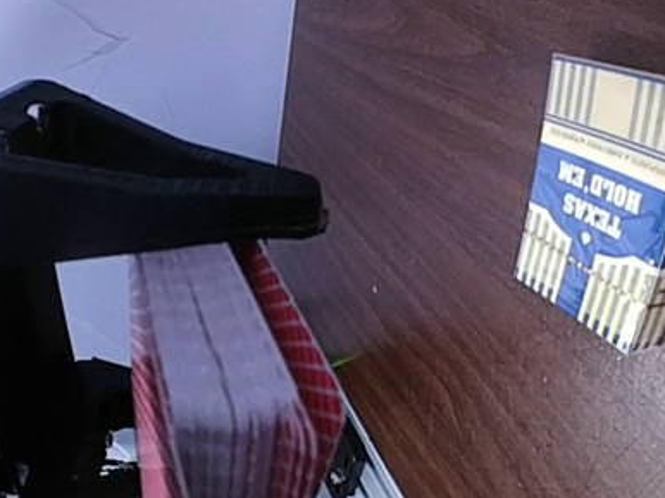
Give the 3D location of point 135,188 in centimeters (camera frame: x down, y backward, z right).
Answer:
(-1.0, -9.5, -3.3)

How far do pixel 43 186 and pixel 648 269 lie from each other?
0.566 ft

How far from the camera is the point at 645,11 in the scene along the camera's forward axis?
17.9cm

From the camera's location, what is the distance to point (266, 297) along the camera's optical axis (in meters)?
0.092

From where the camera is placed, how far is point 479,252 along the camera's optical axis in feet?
0.931

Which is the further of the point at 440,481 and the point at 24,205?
the point at 440,481

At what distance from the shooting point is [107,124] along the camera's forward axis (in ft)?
0.401

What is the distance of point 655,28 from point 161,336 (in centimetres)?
19.3

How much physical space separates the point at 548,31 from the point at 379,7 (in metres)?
0.150

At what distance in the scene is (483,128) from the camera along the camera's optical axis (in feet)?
0.896

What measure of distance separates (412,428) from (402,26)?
24.2 centimetres

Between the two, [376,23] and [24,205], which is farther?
[376,23]

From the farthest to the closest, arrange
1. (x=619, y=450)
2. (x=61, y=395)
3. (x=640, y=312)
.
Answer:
1. (x=619, y=450)
2. (x=640, y=312)
3. (x=61, y=395)

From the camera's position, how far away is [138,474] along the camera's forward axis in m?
0.128

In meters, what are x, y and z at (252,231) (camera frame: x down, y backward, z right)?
(-0.003, -0.106, -0.015)

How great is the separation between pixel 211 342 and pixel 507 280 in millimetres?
213

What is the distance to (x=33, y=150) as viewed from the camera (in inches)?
4.36

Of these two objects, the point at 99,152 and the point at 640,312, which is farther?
the point at 640,312

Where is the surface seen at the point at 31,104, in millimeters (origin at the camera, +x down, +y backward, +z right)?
(-32, -113, -65)

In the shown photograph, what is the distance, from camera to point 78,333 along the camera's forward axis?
625 millimetres

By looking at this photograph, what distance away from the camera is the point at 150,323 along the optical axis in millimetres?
81

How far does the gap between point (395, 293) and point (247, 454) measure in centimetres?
30.1

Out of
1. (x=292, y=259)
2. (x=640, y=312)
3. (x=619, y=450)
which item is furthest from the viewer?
(x=292, y=259)
